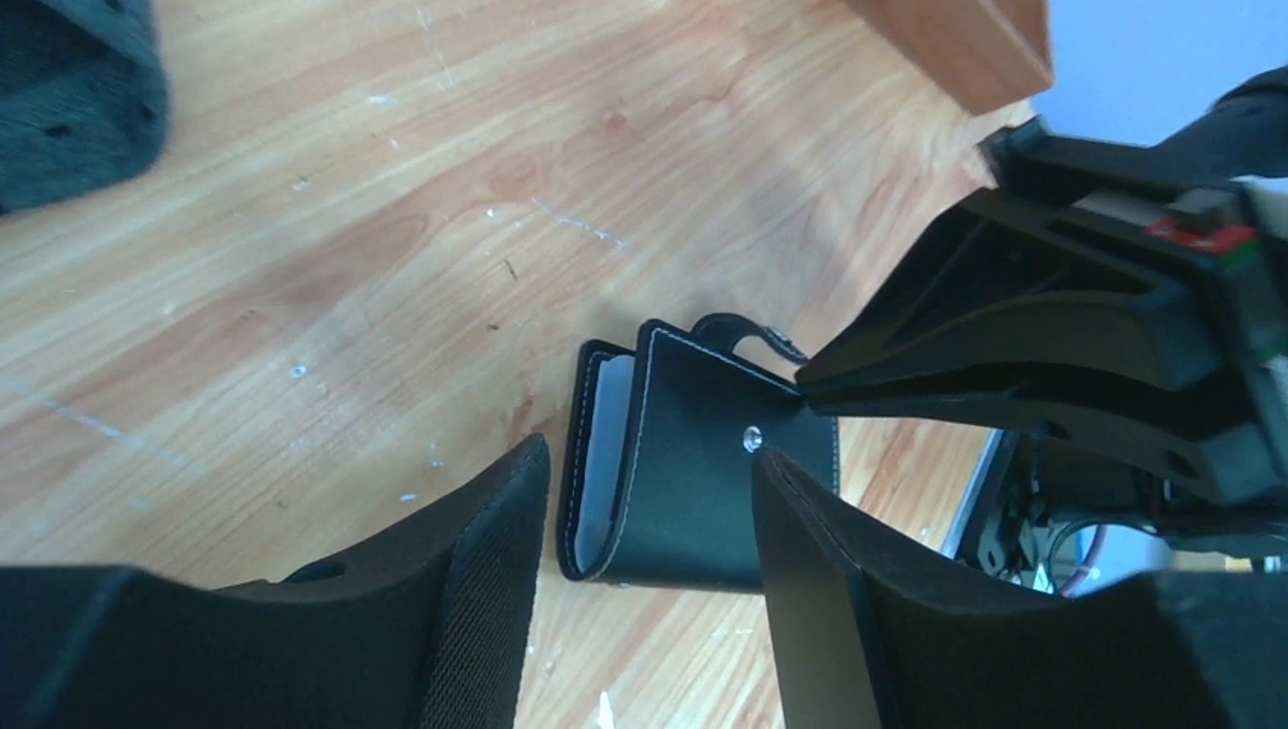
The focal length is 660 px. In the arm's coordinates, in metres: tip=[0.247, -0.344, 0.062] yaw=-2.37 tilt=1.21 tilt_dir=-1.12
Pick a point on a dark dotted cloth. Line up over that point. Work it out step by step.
Dark dotted cloth: at (82, 82)
Spot straight below the gripper: (534, 464)
Gap right in the picture ≈ -0.111 m
Gap up in the picture ≈ 0.066 m
Picture right, in the arm's axes = (cos(yaw), sin(yaw)) = (cos(-2.37), sin(-2.37)) = (-0.717, -0.697)
Picture up, in the arm's axes = (-sin(yaw), cos(yaw)) = (0.697, -0.717)
Move = gap right × picture right + gap up × picture up = -0.111 × (-0.717, -0.697) + 0.066 × (0.697, -0.717) = (0.126, 0.030) m
Target = tip + move = (0.247, -0.344) + (0.126, 0.030) = (0.373, -0.314) m
Distance to move = √(0.126² + 0.030²) = 0.130 m
Lined up before the move (within 0.02 m)? 0.130 ≥ 0.02, so no
